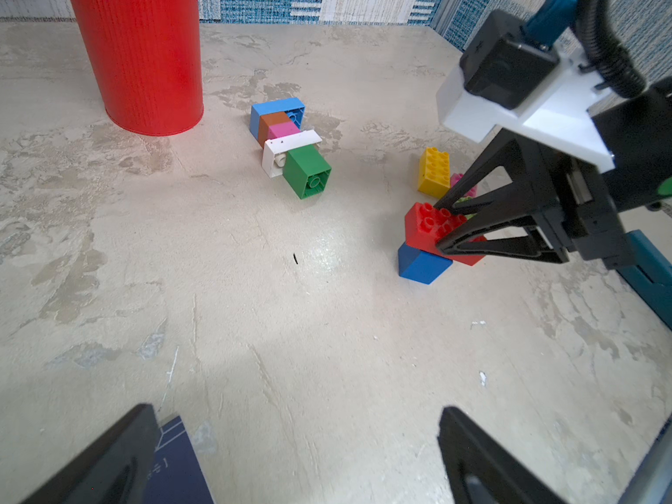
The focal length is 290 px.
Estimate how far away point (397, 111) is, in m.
0.451
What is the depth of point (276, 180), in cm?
32.2
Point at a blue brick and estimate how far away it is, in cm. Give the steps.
Pixel: (421, 266)
Endpoints: (398, 258), (440, 273)
Size in the image = √((440 - 398)² + (273 - 258)²) = 45 px
Physical size ≈ 4.0 cm
Distance from the camera = focal length × physical size / size in the image = 290 × 4.0 / 45 = 25.8 cm
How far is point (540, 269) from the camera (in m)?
0.334
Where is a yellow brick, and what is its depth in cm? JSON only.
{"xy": [433, 183], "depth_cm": 35.2}
